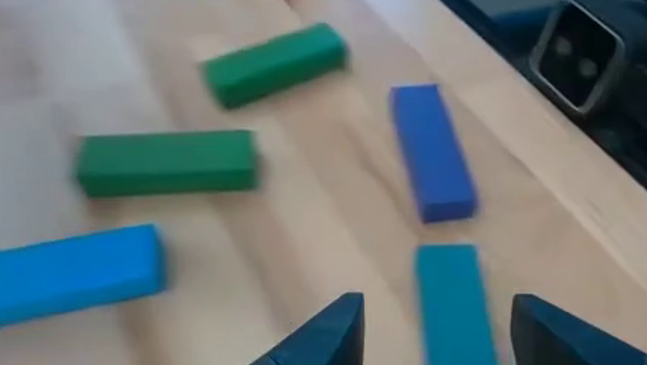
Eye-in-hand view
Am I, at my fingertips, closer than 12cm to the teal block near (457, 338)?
yes
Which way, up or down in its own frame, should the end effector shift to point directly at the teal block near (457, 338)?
down
